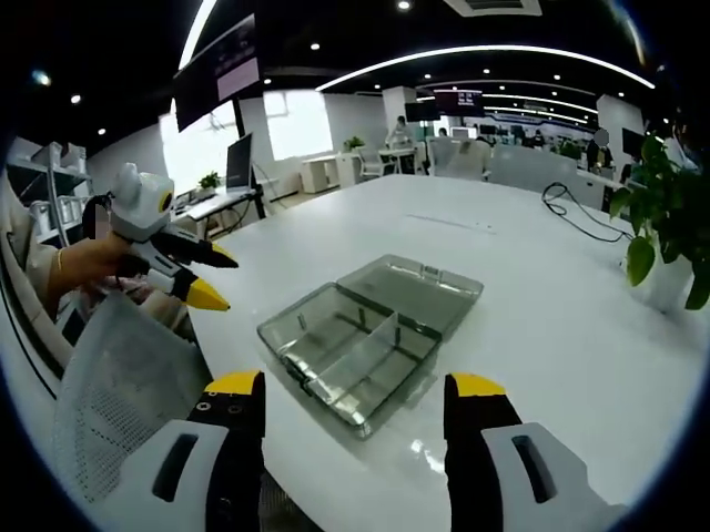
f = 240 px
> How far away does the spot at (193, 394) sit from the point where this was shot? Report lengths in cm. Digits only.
20.5
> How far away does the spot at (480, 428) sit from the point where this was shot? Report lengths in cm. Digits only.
5.3
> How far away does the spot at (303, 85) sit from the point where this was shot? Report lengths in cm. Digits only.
418.6
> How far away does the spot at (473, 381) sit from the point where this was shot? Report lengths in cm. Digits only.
8.4
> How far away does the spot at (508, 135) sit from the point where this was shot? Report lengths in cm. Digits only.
429.5
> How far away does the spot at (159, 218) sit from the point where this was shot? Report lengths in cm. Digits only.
18.9
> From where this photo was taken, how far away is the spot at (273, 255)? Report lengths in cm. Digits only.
52.0
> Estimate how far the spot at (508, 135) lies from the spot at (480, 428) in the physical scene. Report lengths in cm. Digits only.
672.5
